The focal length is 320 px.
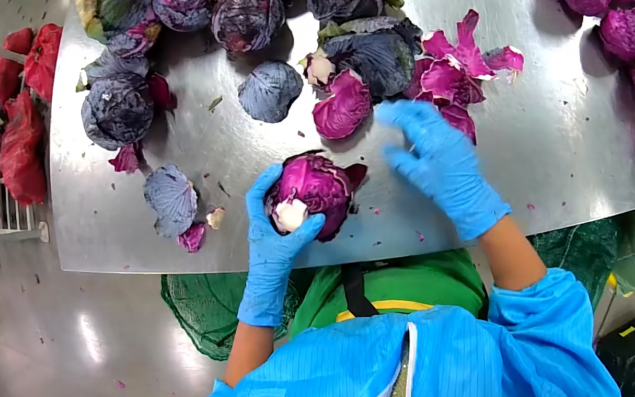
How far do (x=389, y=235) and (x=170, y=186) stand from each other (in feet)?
1.21

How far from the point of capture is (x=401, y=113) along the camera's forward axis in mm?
335

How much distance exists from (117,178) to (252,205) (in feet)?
1.13

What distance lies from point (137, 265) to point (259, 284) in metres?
0.33

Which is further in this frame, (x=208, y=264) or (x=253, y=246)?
(x=208, y=264)

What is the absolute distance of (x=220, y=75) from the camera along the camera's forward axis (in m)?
0.50

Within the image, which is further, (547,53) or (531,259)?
(547,53)

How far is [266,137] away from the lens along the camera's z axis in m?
0.49

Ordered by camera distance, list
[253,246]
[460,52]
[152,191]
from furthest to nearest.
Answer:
[152,191] > [460,52] > [253,246]

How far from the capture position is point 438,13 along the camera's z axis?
44.5 centimetres

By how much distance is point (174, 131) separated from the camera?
1.705 feet

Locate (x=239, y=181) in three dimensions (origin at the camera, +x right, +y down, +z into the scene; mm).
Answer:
(-122, -25, 497)

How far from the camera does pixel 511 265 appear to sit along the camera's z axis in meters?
0.29

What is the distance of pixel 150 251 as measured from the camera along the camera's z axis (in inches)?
20.96

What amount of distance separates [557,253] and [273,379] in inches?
39.64

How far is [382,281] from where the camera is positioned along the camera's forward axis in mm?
445

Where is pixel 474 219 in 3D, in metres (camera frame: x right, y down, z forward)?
(0.163, 0.023, 0.306)

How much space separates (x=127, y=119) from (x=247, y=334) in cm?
36.0

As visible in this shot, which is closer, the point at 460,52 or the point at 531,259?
the point at 531,259

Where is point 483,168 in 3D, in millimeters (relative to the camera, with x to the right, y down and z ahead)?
(256, -45, 449)

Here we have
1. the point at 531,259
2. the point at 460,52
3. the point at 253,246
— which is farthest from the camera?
the point at 460,52

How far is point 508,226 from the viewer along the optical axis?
297mm

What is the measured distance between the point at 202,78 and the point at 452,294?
537 millimetres
